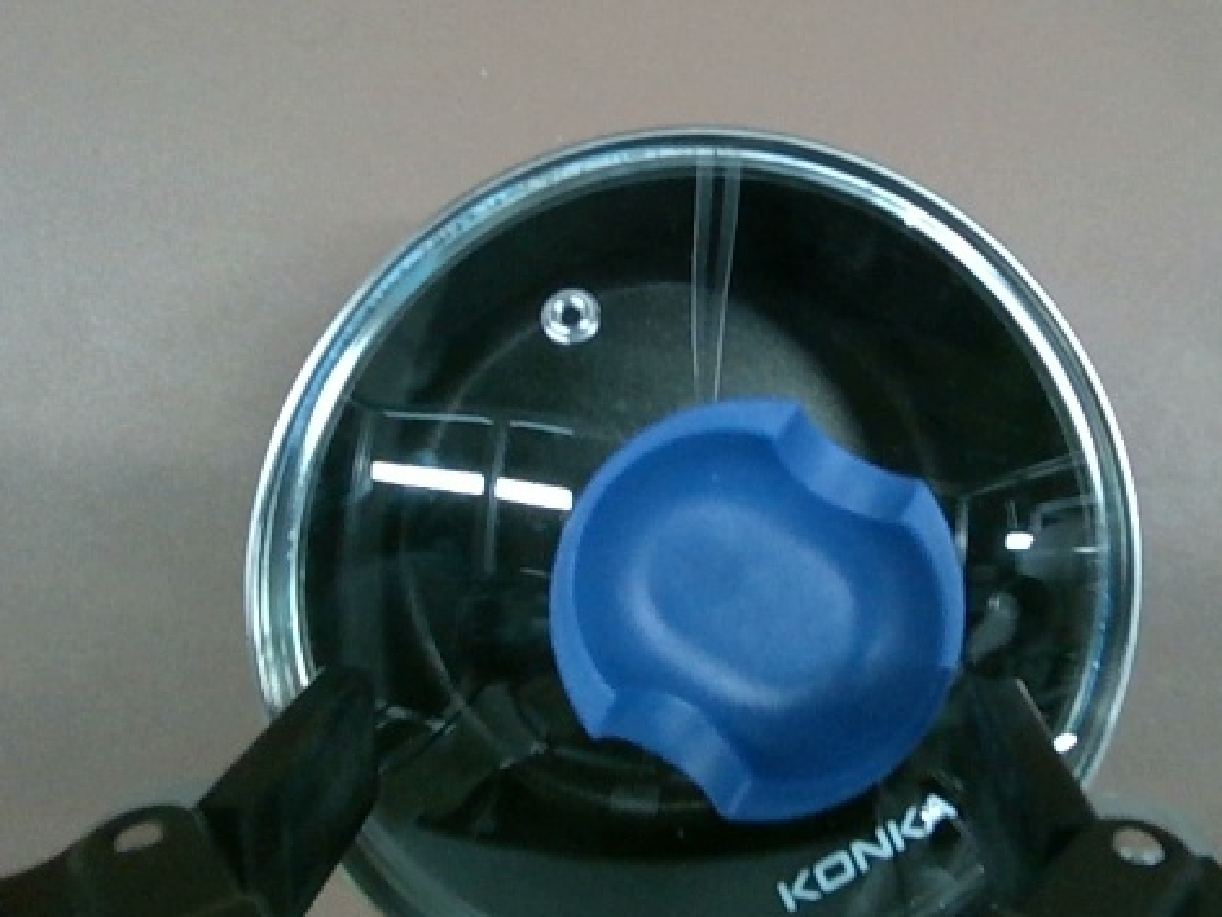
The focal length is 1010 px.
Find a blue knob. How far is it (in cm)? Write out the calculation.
Position in the image: (754, 602)
Edges: (578, 498), (933, 716)
Size in pixels = sqrt((933 - 578)**2 + (716 - 498)**2) = 417 px
Physical size ~ 6.2 cm
Depth = focal length * physical size / size in pixels = 1010 * 6.2 / 417 = 15.0 cm
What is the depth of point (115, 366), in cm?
26.3
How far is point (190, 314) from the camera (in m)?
0.27
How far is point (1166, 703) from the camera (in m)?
0.29
